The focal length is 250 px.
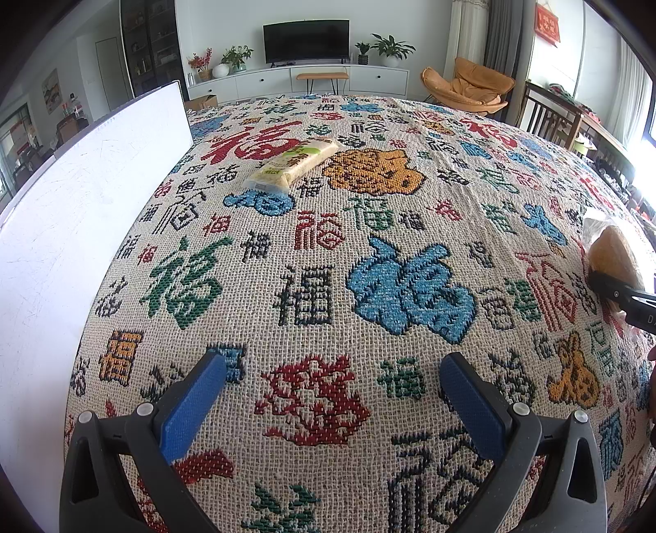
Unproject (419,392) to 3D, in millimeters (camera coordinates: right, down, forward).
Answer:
(39, 49, 101)

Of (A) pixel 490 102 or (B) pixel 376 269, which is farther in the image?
(A) pixel 490 102

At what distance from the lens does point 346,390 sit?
103 mm

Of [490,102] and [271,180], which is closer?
[271,180]

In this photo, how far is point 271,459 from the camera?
3.29 inches

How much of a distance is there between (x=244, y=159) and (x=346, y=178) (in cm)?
11.1

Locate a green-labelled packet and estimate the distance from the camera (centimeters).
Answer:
(293,164), 18.6 centimeters

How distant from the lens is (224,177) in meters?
0.204

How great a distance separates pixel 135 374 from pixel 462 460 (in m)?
0.168

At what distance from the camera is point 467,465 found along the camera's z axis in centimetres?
7.7

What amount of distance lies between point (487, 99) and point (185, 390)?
6.929ft

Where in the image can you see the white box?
[82,205]

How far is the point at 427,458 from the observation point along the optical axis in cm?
8.2

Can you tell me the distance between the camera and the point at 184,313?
124mm

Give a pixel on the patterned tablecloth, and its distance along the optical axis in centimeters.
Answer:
[410, 205], 17.7 centimeters

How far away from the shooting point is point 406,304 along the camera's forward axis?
0.420 ft

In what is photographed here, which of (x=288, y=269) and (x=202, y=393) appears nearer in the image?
(x=202, y=393)

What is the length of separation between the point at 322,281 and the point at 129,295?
13.2 centimetres

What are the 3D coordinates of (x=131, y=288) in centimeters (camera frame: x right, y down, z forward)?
(-13.7, 0.4, 13.3)

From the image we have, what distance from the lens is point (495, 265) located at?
0.143 metres
